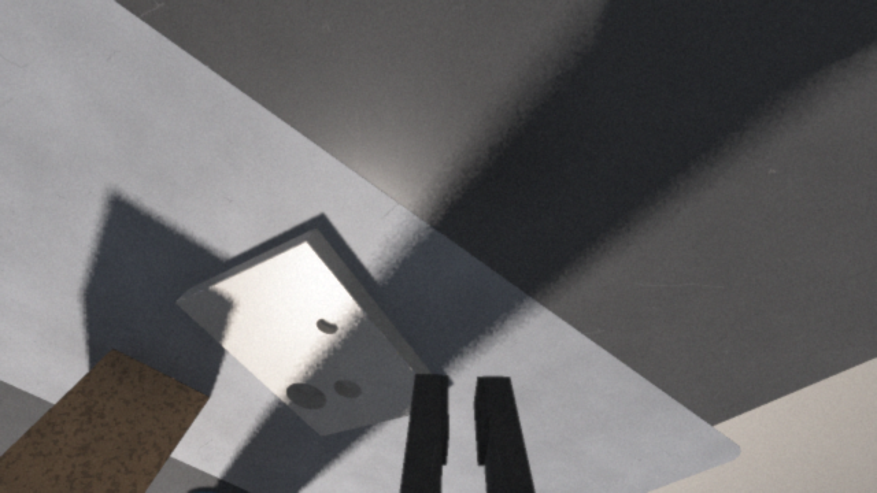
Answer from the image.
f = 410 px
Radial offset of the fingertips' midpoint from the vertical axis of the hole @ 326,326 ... 3 inches
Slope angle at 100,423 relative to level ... 90 deg
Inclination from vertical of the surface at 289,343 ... 90 deg
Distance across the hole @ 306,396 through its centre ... 1 inch
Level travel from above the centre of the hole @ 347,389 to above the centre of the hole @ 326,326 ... 2 inches
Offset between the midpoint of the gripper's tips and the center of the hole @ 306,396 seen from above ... 5 inches
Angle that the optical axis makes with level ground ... 56 deg
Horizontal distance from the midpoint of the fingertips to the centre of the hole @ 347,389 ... 4 inches
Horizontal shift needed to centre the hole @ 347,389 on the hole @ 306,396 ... 1 inch
